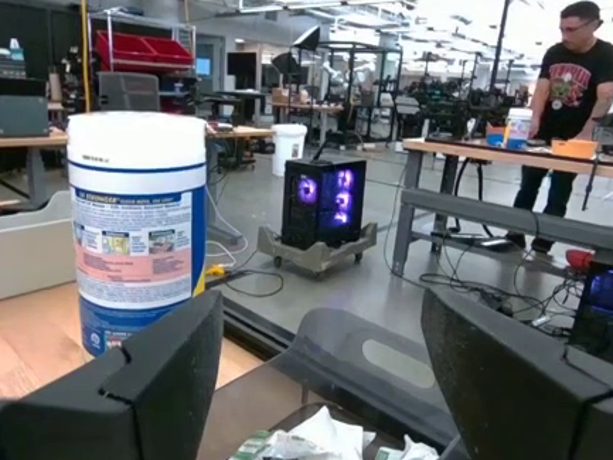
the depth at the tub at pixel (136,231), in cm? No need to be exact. approximately 35 cm
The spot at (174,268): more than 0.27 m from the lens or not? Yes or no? yes
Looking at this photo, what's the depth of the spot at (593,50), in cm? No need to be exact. approximately 262 cm
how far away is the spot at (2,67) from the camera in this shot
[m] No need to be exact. approximately 3.40 m
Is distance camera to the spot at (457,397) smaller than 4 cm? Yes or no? no
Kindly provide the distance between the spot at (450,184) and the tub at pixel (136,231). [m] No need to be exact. approximately 2.61 m
